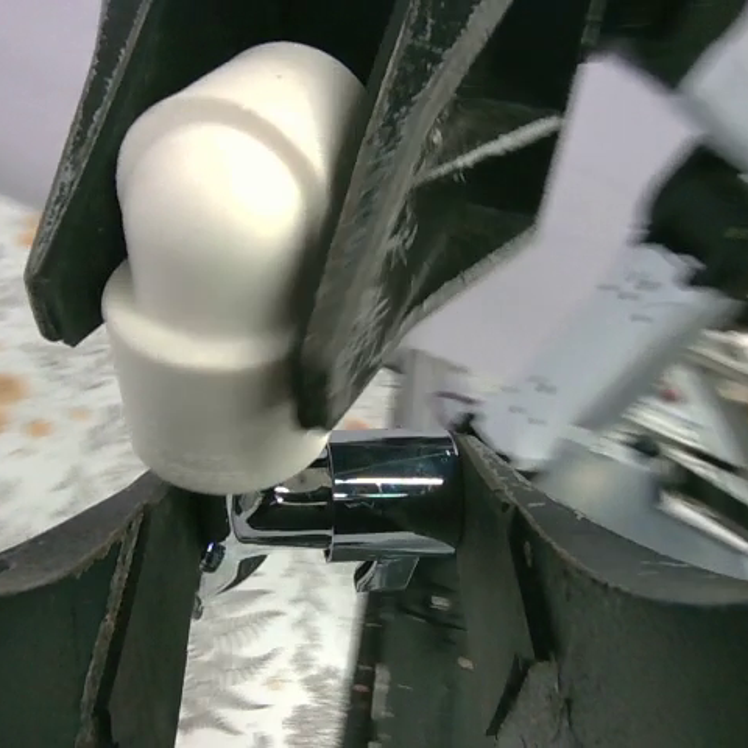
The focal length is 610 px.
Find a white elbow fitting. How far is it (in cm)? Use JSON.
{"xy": [226, 179], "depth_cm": 7.7}
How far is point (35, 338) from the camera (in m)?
0.597
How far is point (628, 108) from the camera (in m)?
0.637
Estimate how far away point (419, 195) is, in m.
0.090
